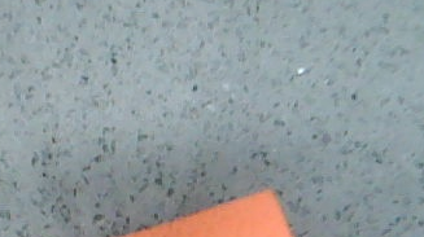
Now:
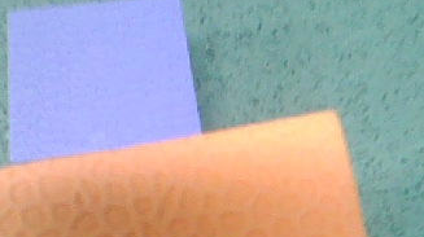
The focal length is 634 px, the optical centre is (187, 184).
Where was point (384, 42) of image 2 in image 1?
out of view
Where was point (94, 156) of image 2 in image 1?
moved
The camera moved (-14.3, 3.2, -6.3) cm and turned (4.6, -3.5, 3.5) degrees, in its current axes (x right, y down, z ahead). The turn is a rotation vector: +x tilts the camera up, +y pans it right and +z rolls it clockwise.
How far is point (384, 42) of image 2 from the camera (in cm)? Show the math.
In image 1: out of view, so can't triangulate
Depth by eye ≈ 28.7 cm
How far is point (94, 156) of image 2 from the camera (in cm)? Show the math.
In image 1: it moved, so can't triangulate
Depth by eye ≈ 9.5 cm
